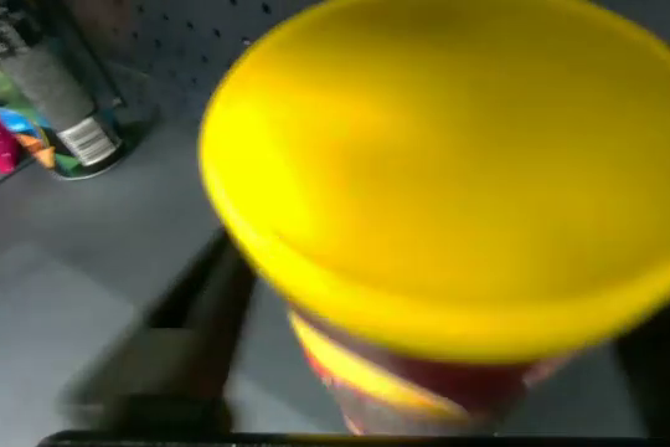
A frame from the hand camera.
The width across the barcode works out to 2.8 centimetres.
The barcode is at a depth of 31.7 centimetres.
